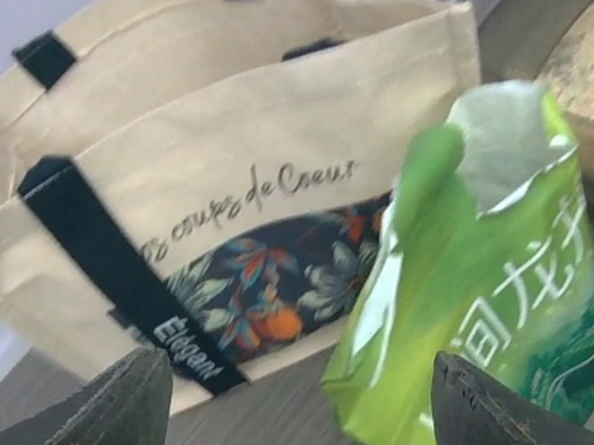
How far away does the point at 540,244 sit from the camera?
0.314 meters

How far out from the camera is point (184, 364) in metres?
0.484

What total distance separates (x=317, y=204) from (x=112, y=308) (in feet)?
0.511

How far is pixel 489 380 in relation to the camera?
117 millimetres

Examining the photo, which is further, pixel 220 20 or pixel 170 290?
pixel 220 20

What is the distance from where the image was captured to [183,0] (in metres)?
0.497

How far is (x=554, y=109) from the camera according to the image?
1.041 feet

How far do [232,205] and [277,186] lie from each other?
1.31 inches

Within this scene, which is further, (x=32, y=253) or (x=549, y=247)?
(x=32, y=253)

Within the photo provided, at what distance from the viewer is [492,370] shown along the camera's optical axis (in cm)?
31.7

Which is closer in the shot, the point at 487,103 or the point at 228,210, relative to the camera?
the point at 487,103

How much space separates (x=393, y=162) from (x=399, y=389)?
169 mm

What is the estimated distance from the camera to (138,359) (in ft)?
0.428

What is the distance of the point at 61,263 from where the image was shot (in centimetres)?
39.6

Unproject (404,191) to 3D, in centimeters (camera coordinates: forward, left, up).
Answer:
(24.1, -4.1, 1.2)

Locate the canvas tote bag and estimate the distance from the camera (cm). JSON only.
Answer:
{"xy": [248, 173], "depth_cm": 41.2}

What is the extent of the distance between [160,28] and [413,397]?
0.369m

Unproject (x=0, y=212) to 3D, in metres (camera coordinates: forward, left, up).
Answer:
(0.365, 0.169, 0.005)

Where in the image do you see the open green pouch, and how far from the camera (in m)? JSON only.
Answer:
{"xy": [489, 300], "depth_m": 0.310}
